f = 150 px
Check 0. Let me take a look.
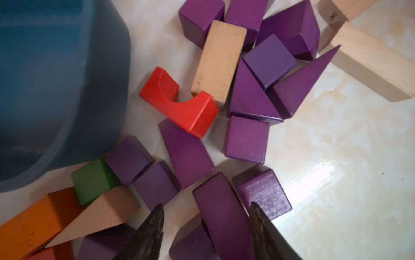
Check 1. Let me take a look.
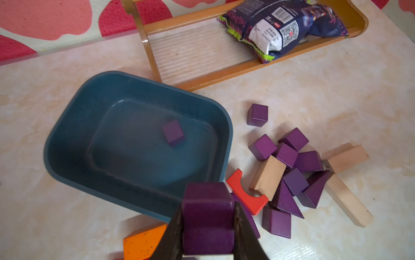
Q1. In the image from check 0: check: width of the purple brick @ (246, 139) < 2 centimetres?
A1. No

